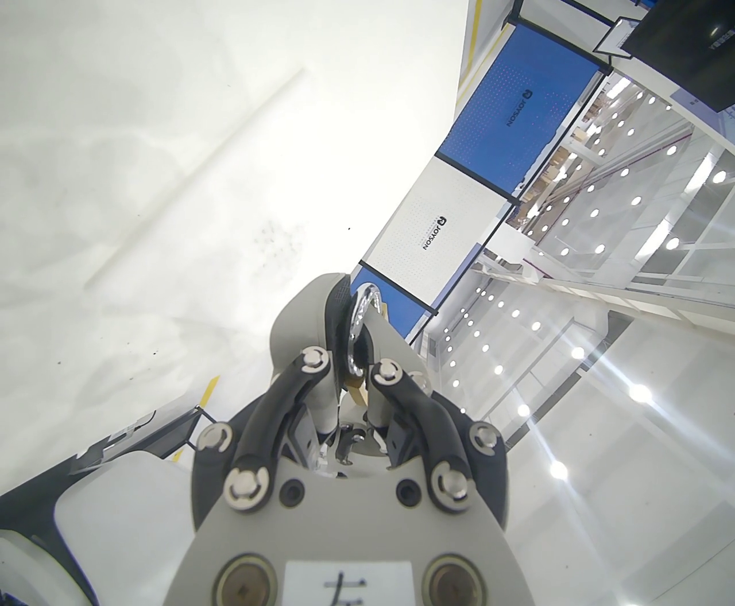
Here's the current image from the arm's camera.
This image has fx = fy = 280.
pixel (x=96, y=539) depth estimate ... 0.31 meters
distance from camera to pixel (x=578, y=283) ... 8.17 meters
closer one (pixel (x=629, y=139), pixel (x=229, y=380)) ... pixel (x=229, y=380)
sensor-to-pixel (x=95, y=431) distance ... 0.24 meters
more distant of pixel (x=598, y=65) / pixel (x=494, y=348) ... pixel (x=494, y=348)
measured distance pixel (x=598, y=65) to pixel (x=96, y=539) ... 4.04 meters
